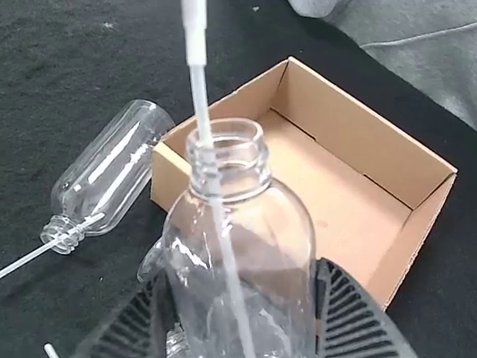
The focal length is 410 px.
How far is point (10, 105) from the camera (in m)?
0.29
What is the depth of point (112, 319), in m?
0.10
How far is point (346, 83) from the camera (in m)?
0.41
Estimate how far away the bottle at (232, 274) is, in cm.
12.0
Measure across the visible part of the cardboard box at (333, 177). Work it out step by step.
True span ≈ 16.3 cm
Opposite edges: (222, 99), (423, 240)
Apparent span = √((423 - 222)² + (240 - 99)²) = 246 px
